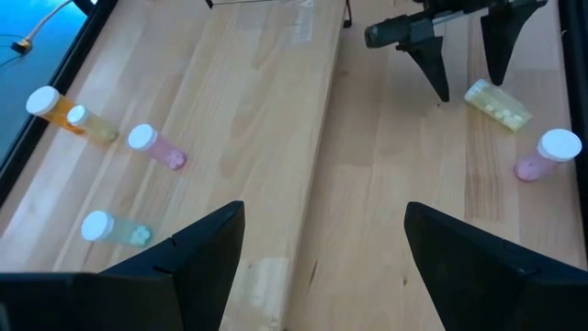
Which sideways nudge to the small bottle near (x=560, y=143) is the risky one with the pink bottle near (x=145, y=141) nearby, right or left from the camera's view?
Left
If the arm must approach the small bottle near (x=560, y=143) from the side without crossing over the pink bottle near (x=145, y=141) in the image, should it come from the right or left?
Right
